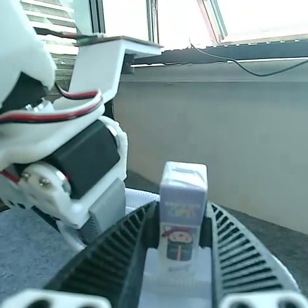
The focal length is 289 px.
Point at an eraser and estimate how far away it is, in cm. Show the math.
Pixel: (183, 186)
Endpoints: (160, 218), (203, 219)
Span in the image = sqrt((203 - 160)^2 + (219 - 218)^2) = 43 px
True span ≈ 1.7 cm
Depth = focal length * true span / span in the image = 289 * 1.7 / 43 = 11.4 cm
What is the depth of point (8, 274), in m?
0.392
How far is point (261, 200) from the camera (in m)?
0.501
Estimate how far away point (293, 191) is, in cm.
45.8
